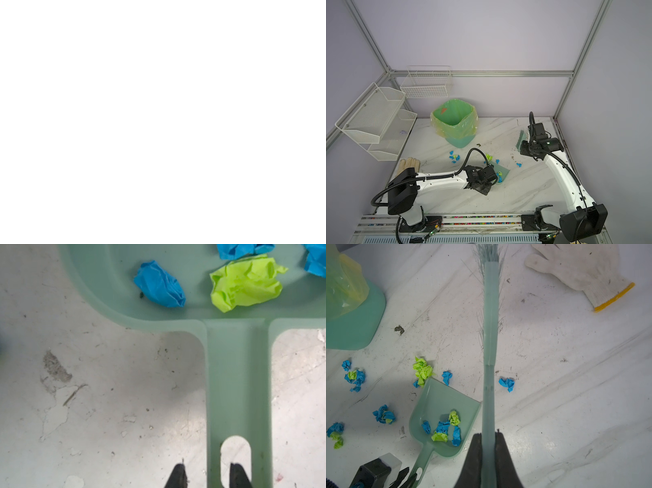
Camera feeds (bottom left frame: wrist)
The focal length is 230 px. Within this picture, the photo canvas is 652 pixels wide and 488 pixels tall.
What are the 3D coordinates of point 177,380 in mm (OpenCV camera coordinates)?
(9, 7, 132)

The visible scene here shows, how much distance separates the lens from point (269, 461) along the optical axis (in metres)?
0.086

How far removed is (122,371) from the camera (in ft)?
0.448

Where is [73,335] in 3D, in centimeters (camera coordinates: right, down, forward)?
(-4.7, -1.6, 13.6)

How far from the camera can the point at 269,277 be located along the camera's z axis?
0.335 ft

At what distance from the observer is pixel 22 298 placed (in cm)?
13.6

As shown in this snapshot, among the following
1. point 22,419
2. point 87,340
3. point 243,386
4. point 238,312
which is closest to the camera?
point 243,386

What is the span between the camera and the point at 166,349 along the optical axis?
129 mm

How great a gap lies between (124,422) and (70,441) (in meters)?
0.035

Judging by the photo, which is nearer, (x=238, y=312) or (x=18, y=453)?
(x=238, y=312)

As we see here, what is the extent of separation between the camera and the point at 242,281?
105 mm

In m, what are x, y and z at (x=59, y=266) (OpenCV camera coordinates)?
(-0.052, -0.048, 0.128)

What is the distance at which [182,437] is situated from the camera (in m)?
0.140

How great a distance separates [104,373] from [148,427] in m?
0.039

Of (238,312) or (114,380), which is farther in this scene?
(114,380)

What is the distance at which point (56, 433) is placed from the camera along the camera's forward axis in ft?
0.507

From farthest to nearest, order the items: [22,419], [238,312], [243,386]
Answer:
1. [22,419]
2. [238,312]
3. [243,386]

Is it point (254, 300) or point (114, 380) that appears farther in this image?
point (114, 380)

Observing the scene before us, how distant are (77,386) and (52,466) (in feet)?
0.172

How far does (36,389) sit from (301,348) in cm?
15.1

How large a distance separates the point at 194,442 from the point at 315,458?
7.6 cm

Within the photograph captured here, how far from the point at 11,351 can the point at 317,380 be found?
6.74 inches

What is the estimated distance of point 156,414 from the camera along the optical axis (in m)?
0.140
